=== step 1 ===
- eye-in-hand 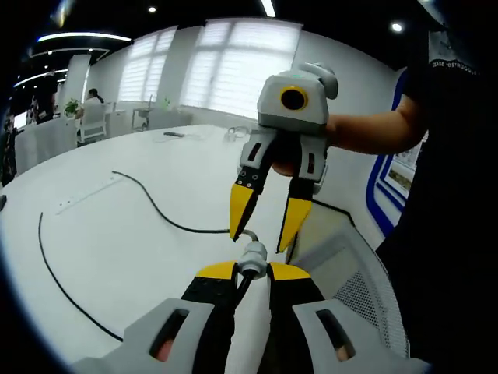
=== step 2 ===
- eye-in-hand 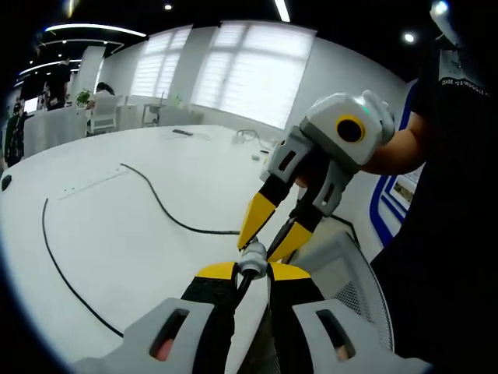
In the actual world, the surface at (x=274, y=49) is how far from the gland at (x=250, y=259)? Somewhere around 10 feet.
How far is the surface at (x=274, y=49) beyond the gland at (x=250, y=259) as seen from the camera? 6 feet farther.
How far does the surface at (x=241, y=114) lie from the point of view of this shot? Looks like 8 feet.
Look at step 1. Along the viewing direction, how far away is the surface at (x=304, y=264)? Close to 1 foot.
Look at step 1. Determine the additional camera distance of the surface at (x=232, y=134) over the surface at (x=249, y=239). by 4 feet
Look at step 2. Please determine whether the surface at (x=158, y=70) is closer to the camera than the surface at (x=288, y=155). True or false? false
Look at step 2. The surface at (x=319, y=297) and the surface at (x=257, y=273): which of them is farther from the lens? The more distant is the surface at (x=257, y=273).
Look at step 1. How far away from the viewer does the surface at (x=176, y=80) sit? Somewhere near 8 feet.
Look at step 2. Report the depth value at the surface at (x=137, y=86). 10 feet, roughly.
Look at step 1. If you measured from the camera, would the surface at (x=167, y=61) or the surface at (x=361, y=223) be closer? The closer one is the surface at (x=361, y=223).
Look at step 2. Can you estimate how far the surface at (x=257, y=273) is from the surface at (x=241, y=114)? About 9 feet, straight-line.
